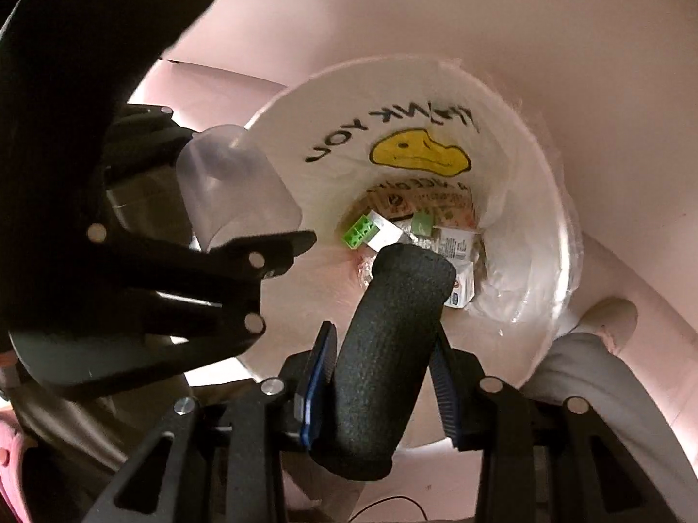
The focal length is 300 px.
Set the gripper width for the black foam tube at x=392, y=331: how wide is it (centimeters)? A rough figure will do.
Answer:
Just about 3 cm.
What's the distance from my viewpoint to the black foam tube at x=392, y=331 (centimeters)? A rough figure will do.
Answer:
About 9 cm.
